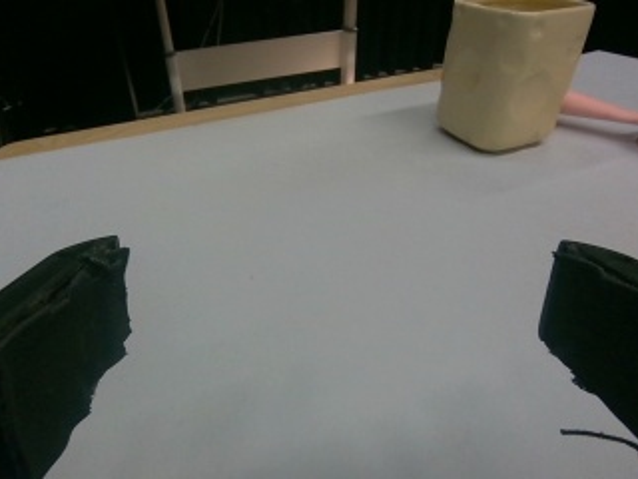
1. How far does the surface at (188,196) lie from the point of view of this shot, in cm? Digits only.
32.5
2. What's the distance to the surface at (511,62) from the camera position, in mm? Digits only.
333
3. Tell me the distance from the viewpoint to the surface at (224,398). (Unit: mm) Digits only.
190
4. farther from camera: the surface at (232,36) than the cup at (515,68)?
Yep.
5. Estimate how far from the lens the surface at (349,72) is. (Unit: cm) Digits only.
188.9
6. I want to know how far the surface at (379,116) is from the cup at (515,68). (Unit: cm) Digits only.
14.6
